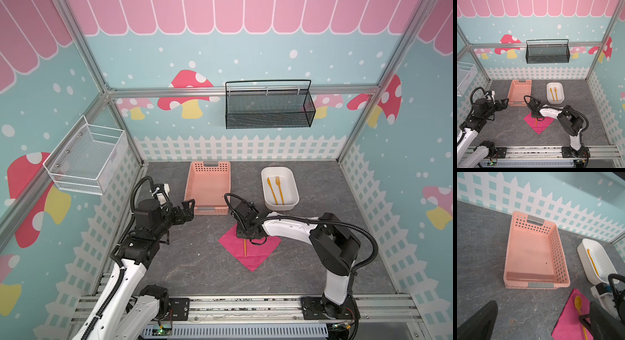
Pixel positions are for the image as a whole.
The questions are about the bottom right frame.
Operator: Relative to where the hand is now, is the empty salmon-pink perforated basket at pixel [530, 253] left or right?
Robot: Left
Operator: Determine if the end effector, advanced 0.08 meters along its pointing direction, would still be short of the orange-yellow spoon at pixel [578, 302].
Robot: Yes
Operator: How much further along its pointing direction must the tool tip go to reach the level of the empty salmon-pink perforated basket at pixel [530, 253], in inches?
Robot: 12.1 inches
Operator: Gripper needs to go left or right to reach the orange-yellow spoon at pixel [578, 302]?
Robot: Right
